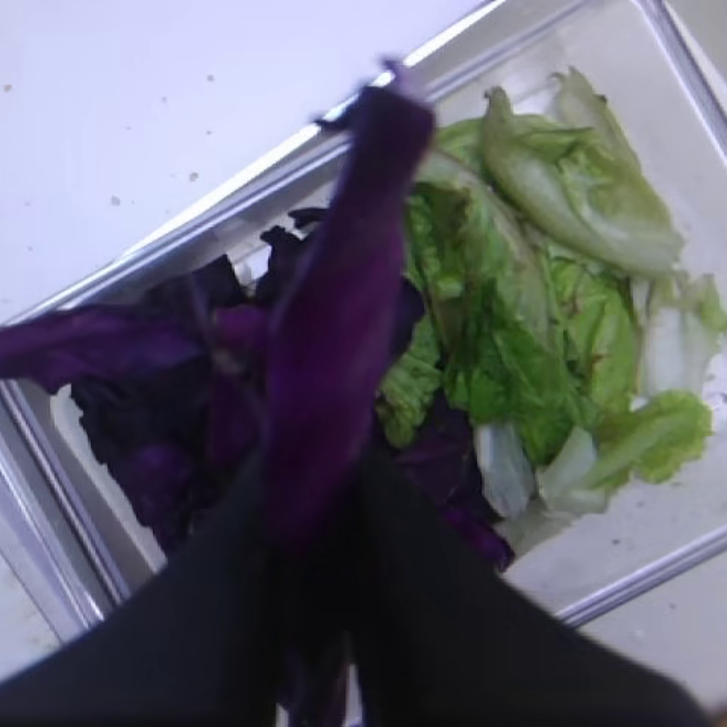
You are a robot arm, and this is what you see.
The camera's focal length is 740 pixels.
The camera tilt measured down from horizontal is 86 degrees.
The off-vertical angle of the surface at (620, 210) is 75 degrees.
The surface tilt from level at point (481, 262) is 14 degrees.
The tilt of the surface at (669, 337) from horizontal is 12 degrees.
